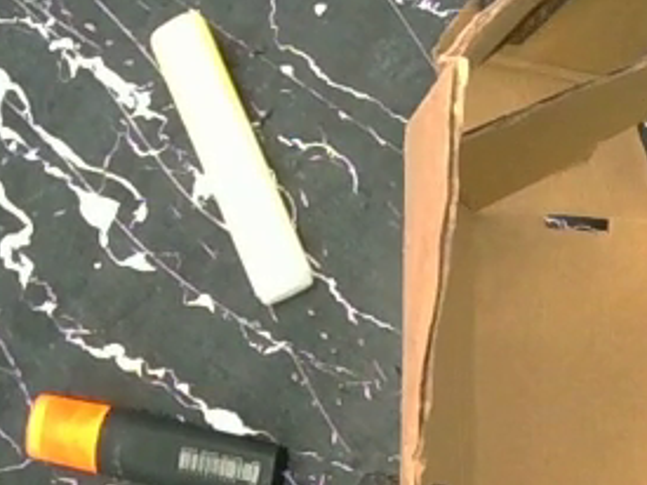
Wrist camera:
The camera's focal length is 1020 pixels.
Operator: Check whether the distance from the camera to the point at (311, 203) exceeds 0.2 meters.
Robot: yep
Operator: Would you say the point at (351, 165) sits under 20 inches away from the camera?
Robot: yep
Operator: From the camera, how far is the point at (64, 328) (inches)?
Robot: It's about 17.0 inches away.
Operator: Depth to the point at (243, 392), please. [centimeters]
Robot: Estimated at 40.0 centimeters.
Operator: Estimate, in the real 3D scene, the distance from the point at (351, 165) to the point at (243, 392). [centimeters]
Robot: About 9.7 centimeters, straight-line.
